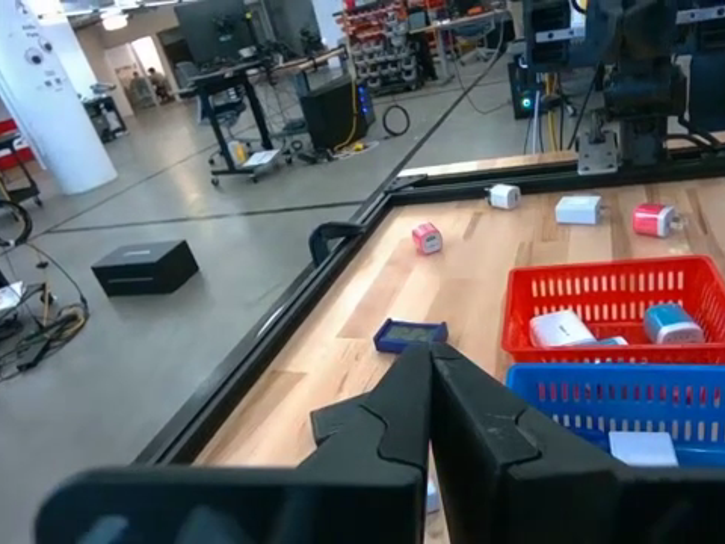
If the gripper were lined up over the black block seen at (145, 269) but meant to reach the small white block seen at (639, 448), which way should it shift in the image, left or right?
(1) left (2) right
2
If the black block seen at (145, 269) tows the small white block seen at (639, 448) behind it, which way is the pair heading in the image, right or left?
(1) right (2) left
2
Would a depth camera at this viewpoint give the small white block seen at (639, 448) a lesser depth reading than the black block seen at (145, 269)?
(1) yes (2) no
1
Is the sign of range_to(the small white block seen at (639, 448)) minus range_to(the black block seen at (145, 269)) negative or positive?
(1) positive (2) negative
2
